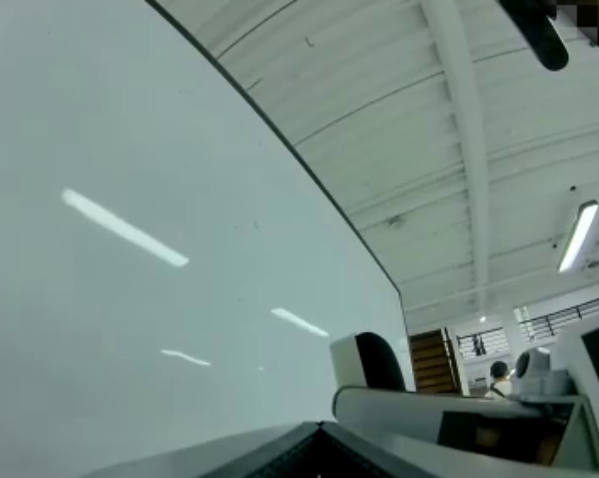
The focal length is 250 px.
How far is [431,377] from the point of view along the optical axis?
138.75 inches

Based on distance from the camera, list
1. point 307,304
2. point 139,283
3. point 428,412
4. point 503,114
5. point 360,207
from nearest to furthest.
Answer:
point 428,412, point 139,283, point 307,304, point 503,114, point 360,207

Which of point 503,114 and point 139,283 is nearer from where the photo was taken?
point 139,283

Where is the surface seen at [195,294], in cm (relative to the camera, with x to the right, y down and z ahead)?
(-9.2, 4.6, 21.5)

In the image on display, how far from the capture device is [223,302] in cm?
23.7

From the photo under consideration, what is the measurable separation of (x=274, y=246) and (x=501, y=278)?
3.60 m

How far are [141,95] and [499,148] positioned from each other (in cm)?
214.6

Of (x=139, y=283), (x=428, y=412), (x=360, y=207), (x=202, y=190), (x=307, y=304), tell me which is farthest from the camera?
(x=360, y=207)

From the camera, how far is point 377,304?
2.215 feet

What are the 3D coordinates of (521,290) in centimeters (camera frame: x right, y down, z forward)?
(321.1, 58.0, 290.3)

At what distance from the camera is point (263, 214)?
360 mm

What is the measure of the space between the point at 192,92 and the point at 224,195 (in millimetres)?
159

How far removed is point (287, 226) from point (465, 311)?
13.411 ft

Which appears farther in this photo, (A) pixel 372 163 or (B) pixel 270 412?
(A) pixel 372 163

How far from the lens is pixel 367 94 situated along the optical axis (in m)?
1.48

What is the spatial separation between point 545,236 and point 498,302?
1505mm

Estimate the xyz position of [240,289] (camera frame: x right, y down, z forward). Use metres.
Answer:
(-0.063, 0.051, 0.264)

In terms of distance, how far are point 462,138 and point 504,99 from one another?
0.39 metres

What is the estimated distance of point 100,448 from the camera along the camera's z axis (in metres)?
0.10

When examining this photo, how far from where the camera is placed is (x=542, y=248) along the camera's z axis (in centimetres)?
227.4

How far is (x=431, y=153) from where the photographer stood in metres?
1.73

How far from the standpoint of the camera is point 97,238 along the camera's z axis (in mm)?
164
